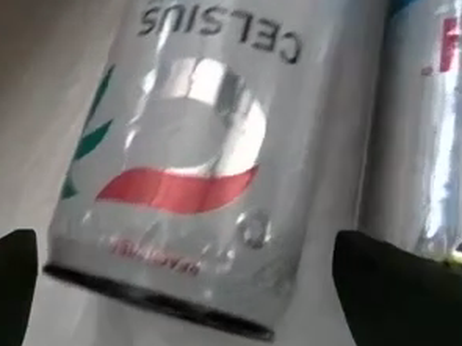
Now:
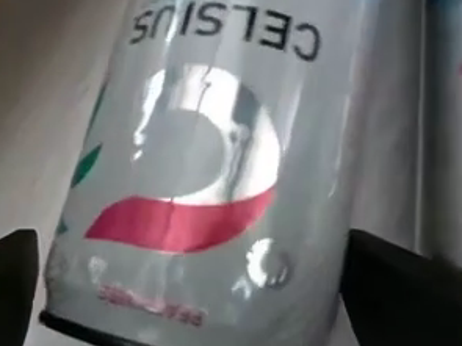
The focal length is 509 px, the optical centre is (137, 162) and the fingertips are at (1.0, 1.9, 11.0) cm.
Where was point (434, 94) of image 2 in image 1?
[384, 93]
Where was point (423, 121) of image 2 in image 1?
[366, 118]
